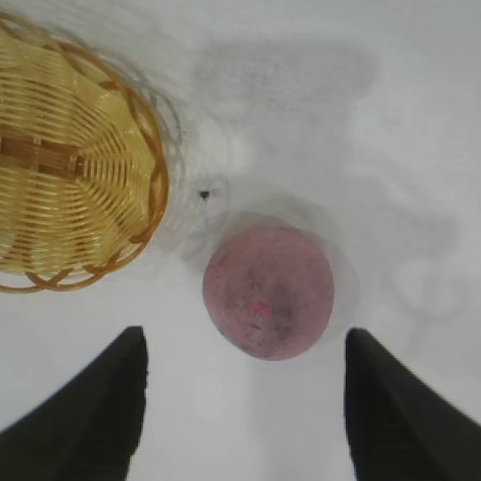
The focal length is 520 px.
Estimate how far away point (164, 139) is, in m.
0.270
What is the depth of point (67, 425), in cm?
8.0
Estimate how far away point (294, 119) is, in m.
0.264
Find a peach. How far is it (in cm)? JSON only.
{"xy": [268, 291], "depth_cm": 22.6}
